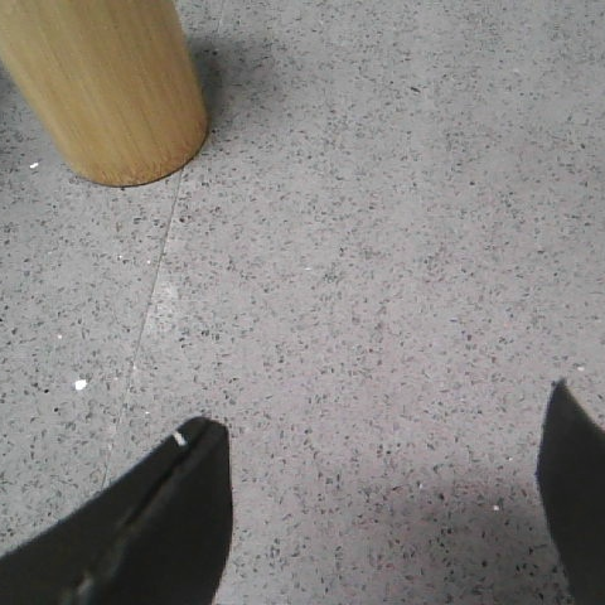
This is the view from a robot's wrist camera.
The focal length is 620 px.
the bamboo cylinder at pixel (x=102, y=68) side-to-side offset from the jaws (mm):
left by 116
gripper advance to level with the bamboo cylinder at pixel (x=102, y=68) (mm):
180
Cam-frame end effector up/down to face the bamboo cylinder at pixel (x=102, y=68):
up
